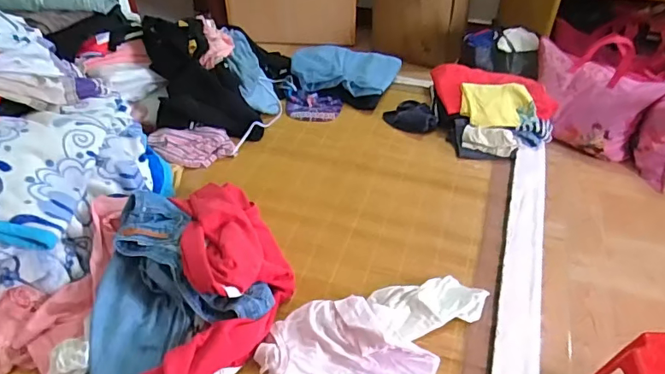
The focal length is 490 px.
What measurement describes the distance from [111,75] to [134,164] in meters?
0.393

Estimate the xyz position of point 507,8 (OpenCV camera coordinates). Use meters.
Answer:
(0.820, -0.836, 2.312)

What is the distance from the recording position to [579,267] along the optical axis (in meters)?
1.706

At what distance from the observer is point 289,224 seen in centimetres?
110.3

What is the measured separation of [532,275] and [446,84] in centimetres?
60.5

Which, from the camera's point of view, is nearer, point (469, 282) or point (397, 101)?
point (469, 282)

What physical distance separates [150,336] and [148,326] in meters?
0.020

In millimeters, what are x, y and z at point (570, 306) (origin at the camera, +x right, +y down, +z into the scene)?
(739, 370, 1531)

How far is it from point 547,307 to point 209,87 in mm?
1234

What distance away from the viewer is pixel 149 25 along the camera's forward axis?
1.361m

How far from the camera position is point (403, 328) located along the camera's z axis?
2.892 feet

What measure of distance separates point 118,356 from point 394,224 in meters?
0.597

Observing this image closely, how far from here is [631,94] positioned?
1.807m

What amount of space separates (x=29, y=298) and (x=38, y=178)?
220 mm

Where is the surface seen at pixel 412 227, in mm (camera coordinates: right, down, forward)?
(175, 89, 1079)

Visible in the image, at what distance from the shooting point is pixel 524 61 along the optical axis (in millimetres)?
2080

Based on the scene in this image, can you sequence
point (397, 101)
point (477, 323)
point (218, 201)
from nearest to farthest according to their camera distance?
1. point (477, 323)
2. point (218, 201)
3. point (397, 101)

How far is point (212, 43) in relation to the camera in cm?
131.6

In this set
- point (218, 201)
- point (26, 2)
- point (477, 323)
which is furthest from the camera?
point (26, 2)

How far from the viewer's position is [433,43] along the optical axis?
247.2 cm

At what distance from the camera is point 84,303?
35.60 inches

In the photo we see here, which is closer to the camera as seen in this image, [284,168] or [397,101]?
[284,168]

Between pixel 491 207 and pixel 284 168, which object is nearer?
pixel 491 207
